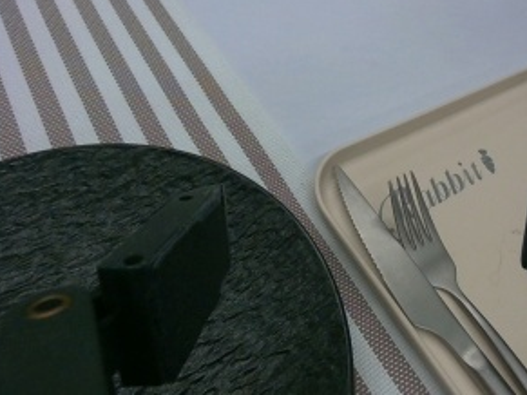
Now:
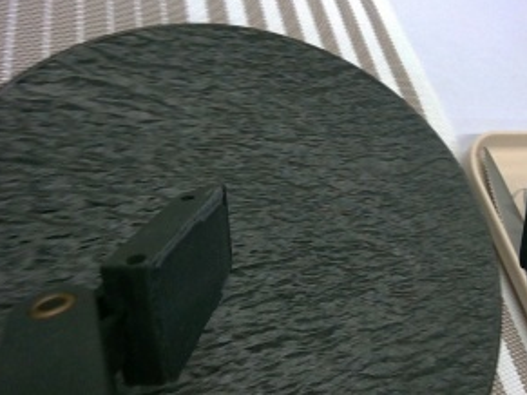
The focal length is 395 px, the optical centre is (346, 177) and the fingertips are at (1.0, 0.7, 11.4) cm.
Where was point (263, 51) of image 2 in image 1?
[45, 174]
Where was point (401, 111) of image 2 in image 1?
[216, 175]
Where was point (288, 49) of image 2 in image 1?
[75, 159]
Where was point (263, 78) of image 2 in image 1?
[53, 203]
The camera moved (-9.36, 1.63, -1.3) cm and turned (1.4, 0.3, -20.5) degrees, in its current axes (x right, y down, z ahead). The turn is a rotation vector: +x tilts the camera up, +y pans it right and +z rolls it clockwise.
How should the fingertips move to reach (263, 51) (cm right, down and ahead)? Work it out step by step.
Same point in image 1: (45, 174)
Lens distortion: small
Without the rotation = (45, 174) rotated by (-1.4, -0.3, 20.5) degrees = (61, 78)
Shift in x = 61 - 263 = -202 px
Pixels from centre = 61 - 346 = -285 px
Depth = (focal length * move right - pixels from centre * move ahead) / shift = (395 * (-9.36) - (-285) * (-1.3)) / (-202) = (-3697.2 - 370.5) / (-202) = -4067.7 / (-202) = 20.1 cm
Right of the camera = (x - centre x) * depth / focal length = (263 - 346) * 20.1 / 395 = -4.2 cm
Down from the camera = (y - centre y) * depth / focal length = (51 - 177) * 20.1 / 395 = -6.4 cm
From the fingertips = (right, down, depth) - fingertips = (-4.2, -6.4, 20.1) - (1.0, 0.7, 11.4) = (-5.2, -7.1, 8.7) cm
Is that point where the fingertips would close? no
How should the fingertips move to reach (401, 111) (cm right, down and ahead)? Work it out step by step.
Same point in image 1: (216, 175)
Lens distortion: small
Without the rotation = (216, 175) rotated by (-1.4, -0.3, 20.5) degrees = (221, 139)
Shift in x = 221 - 401 = -180 px
Pixels from centre = 221 - 346 = -125 px
Depth = (focal length * move right - pixels from centre * move ahead) / shift = (395 * (-9.36) - (-125) * (-1.3)) / (-180) = (-3697.2 - 162.5) / (-180) = -3859.7 / (-180) = 21.4 cm
Right of the camera = (x - centre x) * depth / focal length = (401 - 346) * 21.4 / 395 = 3.0 cm
Down from the camera = (y - centre y) * depth / focal length = (111 - 177) * 21.4 / 395 = -3.6 cm
From the fingertips = (right, down, depth) - fingertips = (3.0, -3.6, 21.4) - (1.0, 0.7, 11.4) = (2.0, -4.3, 10.0) cm
Is that point where the fingertips would close? no
